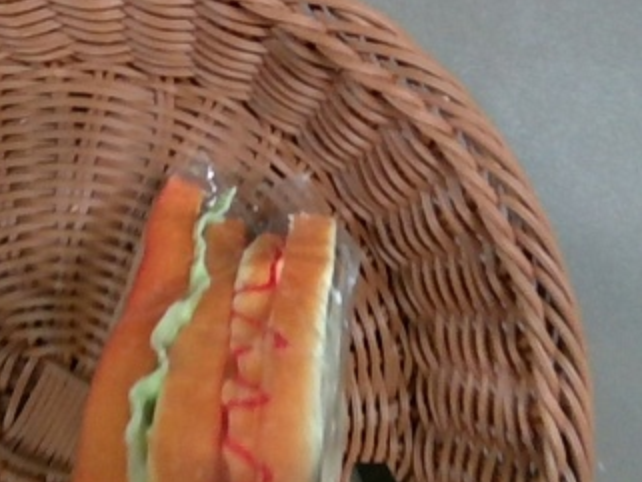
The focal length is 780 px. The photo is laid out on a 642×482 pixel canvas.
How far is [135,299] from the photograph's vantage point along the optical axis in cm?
17.9

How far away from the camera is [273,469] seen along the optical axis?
145 mm

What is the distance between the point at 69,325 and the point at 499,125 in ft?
0.50

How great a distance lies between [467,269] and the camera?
22.5 centimetres

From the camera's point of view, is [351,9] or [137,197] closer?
[351,9]

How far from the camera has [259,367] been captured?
0.16 metres

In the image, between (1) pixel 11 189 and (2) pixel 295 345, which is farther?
(1) pixel 11 189

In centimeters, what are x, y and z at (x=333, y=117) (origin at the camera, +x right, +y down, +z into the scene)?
(0.3, -3.5, 21.5)

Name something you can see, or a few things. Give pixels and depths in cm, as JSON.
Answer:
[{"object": "sandwich", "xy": [211, 427], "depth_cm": 15.0}]

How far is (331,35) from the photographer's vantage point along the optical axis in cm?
19.1

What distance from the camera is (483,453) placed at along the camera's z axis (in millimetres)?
241

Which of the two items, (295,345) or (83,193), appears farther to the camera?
(83,193)

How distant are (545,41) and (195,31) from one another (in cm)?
12.1

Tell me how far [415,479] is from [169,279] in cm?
11.9

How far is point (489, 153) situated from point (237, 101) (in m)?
0.07

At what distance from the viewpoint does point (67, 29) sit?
20.5 cm

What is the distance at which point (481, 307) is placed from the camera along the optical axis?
8.98 inches

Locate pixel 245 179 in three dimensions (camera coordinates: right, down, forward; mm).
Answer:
(-23, -19, 233)
